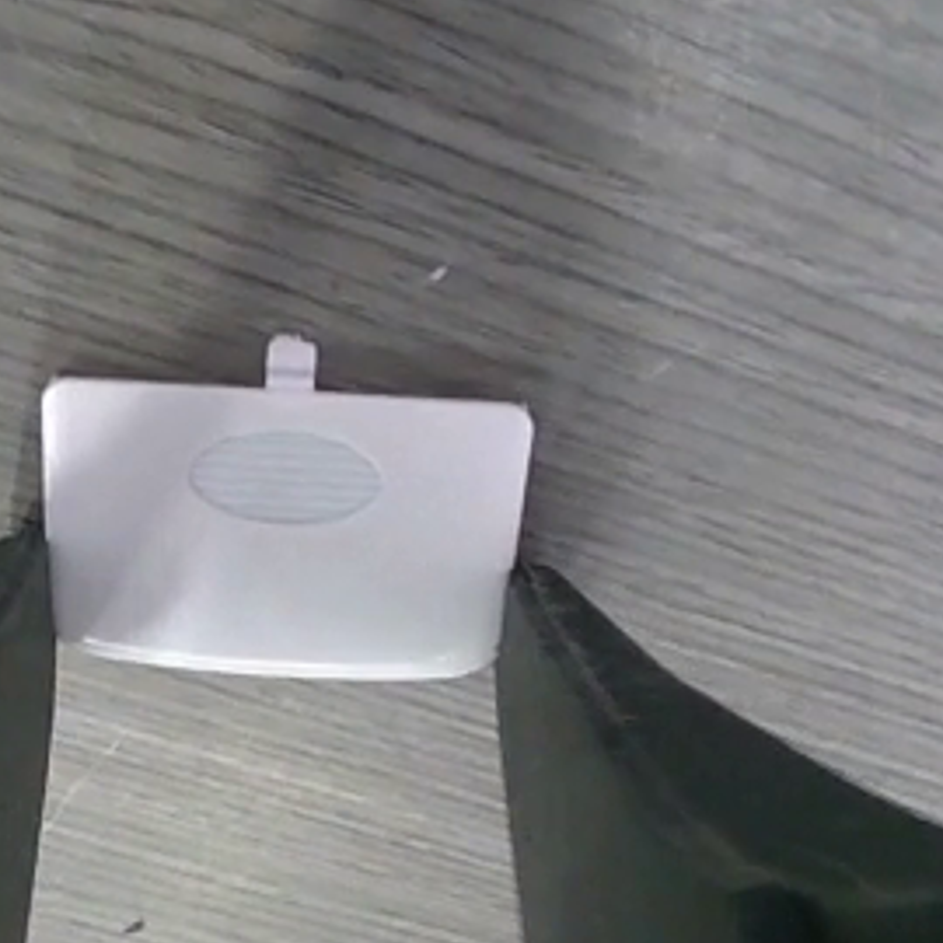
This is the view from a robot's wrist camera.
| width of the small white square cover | 48mm |
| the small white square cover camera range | 141mm |
